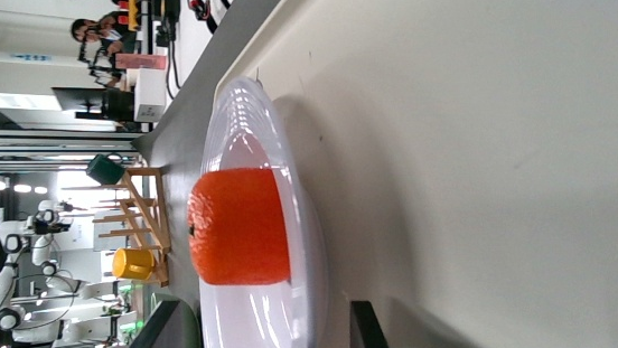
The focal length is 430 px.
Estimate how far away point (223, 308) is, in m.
0.313
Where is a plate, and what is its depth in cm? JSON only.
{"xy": [262, 329], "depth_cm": 28.2}
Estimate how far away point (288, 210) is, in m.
0.162
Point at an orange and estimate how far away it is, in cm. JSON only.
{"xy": [234, 216], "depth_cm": 21.1}
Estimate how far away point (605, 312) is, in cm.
9.2
